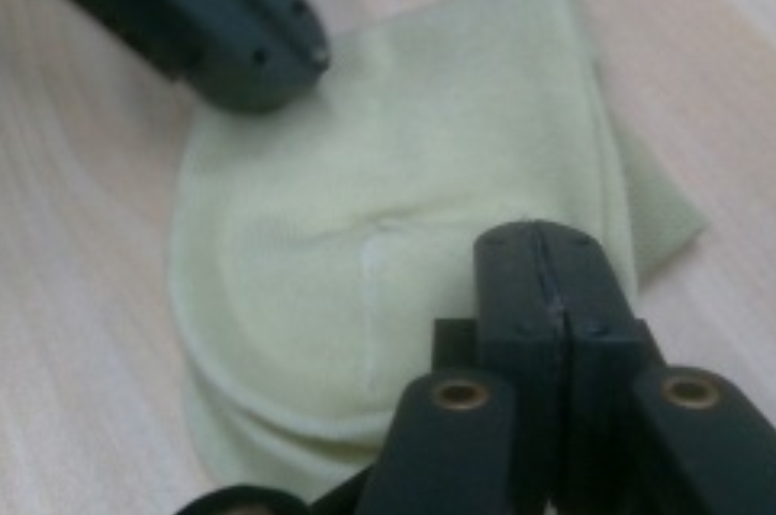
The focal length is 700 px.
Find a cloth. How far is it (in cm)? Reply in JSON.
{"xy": [449, 140], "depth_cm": 13.9}
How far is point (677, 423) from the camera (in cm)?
6.4
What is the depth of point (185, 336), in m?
0.123
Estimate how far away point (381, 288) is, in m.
0.119
